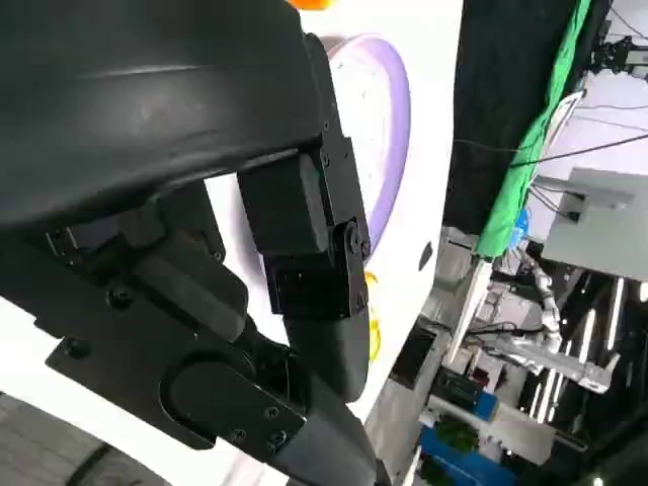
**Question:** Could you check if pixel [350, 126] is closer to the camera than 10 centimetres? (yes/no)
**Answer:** No

